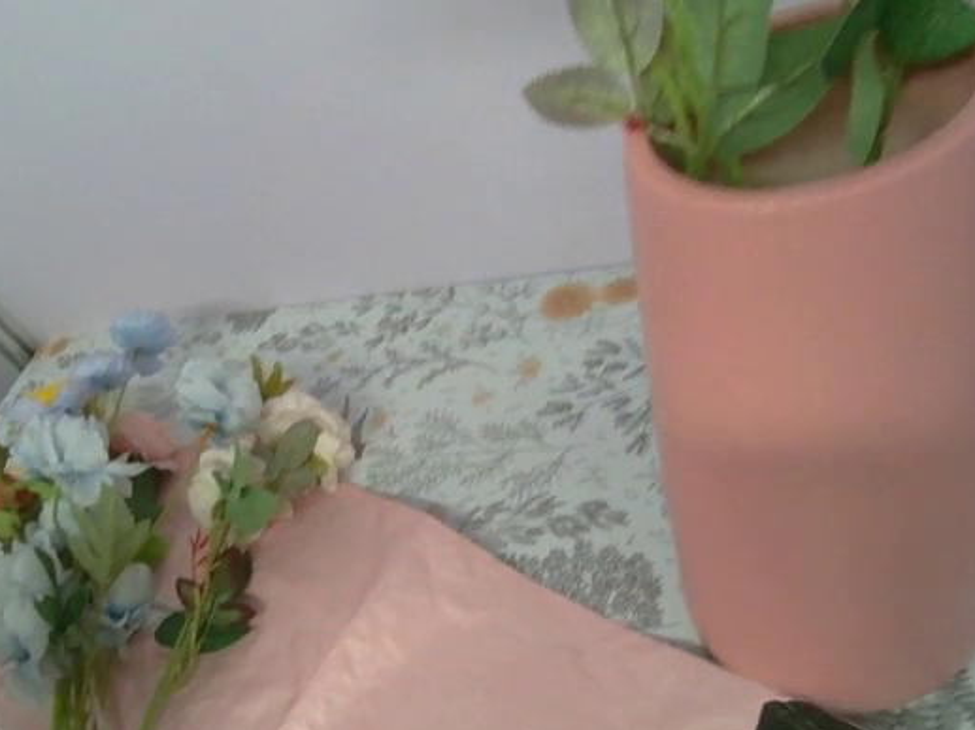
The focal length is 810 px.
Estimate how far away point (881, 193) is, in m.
0.18
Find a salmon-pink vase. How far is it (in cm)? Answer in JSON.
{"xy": [823, 287], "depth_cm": 19.4}
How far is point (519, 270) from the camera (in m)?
0.64
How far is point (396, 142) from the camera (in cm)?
57.2
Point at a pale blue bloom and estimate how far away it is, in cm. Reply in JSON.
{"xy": [217, 397], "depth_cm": 52.5}
